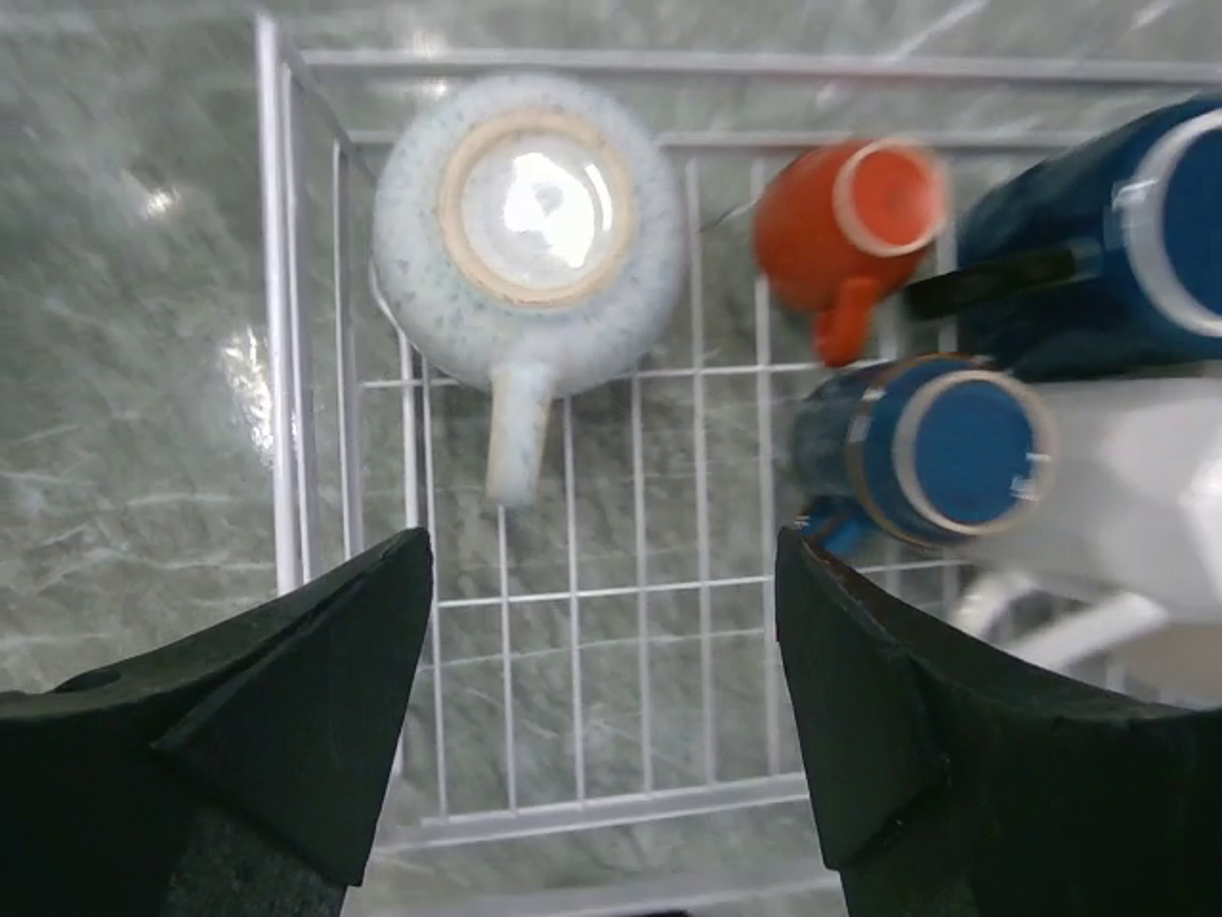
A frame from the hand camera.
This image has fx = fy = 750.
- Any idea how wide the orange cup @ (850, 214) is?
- I'd put it at 62 millimetres.
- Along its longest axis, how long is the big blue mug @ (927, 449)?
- close to 93 millimetres
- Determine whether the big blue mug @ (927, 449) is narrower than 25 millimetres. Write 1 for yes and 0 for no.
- 0
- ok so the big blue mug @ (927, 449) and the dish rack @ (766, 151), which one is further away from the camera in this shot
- The dish rack is the more distant one.
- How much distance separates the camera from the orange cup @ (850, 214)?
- Approximately 244 millimetres.
